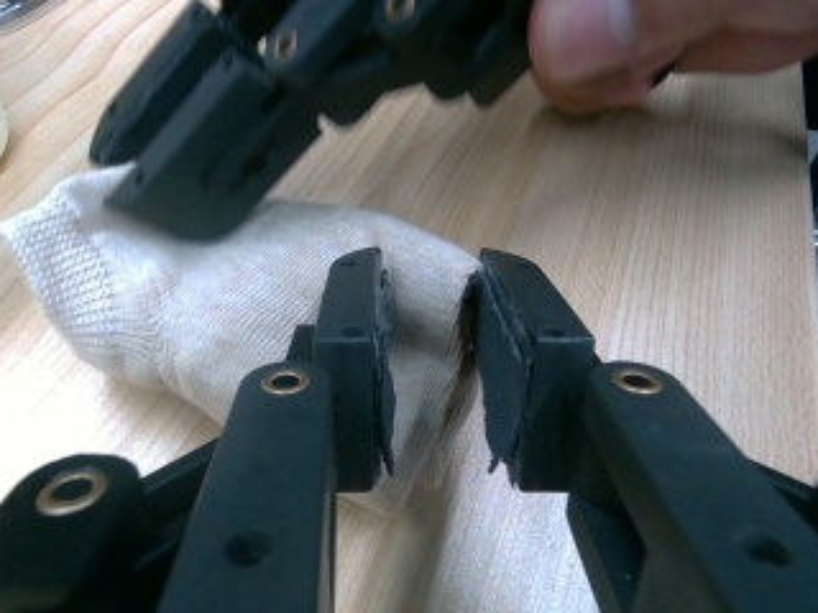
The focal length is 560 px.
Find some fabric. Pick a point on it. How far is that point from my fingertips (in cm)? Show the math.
Where the fingertips would meet: pixel (440, 316), depth ≈ 11.2 cm
Fabric: pixel (177, 312), depth ≈ 9.7 cm
Forward = object depth - fingertip depth = 9.7 - 11.2 = -1.5 cm
Right of the fingertips ≈ -4.7 cm
Down from the fingertips ≈ -0.1 cm
Straight-line distance = sqrt(forward^2 + right^2 + down^2) = sqrt((-1.5)^2 + (-4.7)^2 + (-0.1)^2) = 4.9 cm
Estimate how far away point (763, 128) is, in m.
0.19
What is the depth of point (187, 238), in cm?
10.2
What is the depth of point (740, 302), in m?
0.15
